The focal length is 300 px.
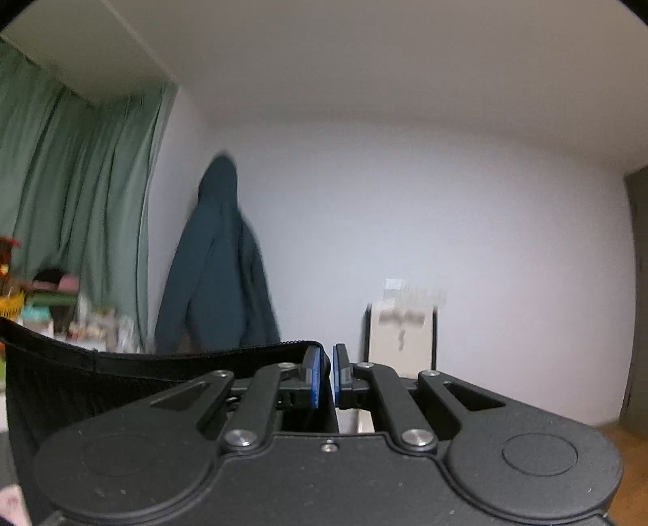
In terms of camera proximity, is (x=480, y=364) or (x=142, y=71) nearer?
(x=142, y=71)

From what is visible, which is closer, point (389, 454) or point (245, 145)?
point (389, 454)

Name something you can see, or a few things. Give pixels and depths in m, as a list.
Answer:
- white framed panel (400, 335): 1.406 m

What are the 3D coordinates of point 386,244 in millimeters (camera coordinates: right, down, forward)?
(285, -177, 1501)

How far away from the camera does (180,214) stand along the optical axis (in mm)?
1443

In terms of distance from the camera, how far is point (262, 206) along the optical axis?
1.533 metres

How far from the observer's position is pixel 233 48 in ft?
3.215

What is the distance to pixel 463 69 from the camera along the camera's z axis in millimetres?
1034

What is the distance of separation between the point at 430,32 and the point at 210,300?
1.409 meters

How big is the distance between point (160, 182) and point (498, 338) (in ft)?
6.165

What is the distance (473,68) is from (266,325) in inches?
60.70

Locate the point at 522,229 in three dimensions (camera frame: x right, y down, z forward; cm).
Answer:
(110.4, -28.8, 147.0)

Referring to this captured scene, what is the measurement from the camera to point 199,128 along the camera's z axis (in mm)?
1473

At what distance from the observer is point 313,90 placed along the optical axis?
1311 millimetres

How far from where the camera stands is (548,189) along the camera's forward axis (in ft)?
4.803

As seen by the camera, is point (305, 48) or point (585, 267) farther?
point (585, 267)

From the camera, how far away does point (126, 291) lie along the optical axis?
107.8cm

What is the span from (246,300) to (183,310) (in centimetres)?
33.4
